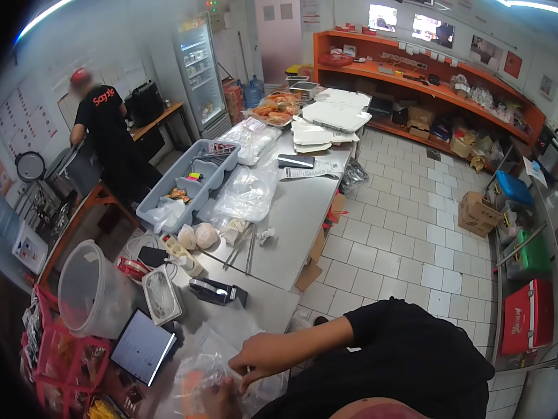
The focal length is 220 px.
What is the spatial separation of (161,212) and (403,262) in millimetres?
1614

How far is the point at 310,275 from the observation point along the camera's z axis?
1.340 m

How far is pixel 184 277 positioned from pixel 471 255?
2.111 m

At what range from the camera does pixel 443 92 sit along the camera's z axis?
168.0 centimetres

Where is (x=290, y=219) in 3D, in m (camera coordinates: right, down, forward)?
(0.042, 0.037, 0.787)

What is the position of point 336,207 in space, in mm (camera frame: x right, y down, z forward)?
(386, -15, 1403)

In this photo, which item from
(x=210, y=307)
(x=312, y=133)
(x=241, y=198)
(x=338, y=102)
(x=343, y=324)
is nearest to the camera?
(x=343, y=324)

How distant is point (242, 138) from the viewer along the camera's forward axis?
1.094 metres

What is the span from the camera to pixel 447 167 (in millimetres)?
1988

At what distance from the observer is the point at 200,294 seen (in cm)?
57.1

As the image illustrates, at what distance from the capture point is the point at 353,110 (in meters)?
1.179

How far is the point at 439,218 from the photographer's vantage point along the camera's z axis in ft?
5.253

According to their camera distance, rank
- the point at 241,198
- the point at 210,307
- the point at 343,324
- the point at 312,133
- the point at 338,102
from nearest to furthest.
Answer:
the point at 343,324 → the point at 210,307 → the point at 241,198 → the point at 312,133 → the point at 338,102

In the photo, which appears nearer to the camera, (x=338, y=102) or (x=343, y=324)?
(x=343, y=324)

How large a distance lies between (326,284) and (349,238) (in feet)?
1.407

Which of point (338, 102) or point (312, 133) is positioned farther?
point (338, 102)

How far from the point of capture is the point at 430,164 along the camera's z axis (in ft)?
6.756

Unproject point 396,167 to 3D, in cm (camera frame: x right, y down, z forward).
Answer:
(126.3, -45.3, 205.2)

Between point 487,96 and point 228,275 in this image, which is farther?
point 487,96

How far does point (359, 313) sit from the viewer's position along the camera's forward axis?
1.112 feet

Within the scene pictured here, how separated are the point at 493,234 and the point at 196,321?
2372mm

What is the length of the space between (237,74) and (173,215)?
3227 millimetres

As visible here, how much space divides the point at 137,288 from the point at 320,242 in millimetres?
1070
